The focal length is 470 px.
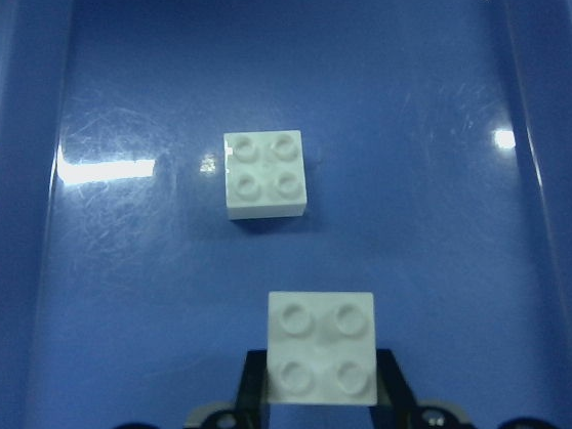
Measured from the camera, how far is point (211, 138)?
0.213 metres

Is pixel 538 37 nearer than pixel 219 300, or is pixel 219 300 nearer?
pixel 219 300

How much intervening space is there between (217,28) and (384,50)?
0.082m

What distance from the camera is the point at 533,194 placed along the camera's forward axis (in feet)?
0.708

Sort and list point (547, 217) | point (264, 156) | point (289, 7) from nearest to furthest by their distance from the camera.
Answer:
point (264, 156), point (547, 217), point (289, 7)

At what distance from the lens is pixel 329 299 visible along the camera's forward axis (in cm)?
14.5

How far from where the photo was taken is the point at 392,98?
22.4 centimetres

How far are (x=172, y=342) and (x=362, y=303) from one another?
0.085 metres

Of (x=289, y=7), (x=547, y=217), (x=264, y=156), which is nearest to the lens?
(x=264, y=156)

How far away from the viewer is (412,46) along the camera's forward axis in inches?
9.15

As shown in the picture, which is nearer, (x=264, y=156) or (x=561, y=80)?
(x=264, y=156)

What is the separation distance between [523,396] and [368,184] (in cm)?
10.7

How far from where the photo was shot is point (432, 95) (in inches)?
8.89

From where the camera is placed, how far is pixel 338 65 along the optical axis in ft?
0.745

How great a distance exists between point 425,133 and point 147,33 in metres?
0.141

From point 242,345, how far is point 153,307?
1.54 inches

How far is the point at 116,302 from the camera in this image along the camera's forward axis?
0.192 m

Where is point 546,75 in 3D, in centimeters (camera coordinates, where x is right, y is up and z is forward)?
(12.2, 6.5, 22.0)

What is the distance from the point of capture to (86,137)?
21.0cm

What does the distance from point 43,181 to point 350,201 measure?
0.430 ft

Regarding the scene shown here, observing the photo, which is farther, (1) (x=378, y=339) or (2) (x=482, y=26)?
(2) (x=482, y=26)

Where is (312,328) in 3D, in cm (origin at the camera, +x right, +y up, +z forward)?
(0.8, -3.4, 14.3)

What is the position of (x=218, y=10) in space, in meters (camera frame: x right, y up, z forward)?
(-0.033, 0.100, 0.231)
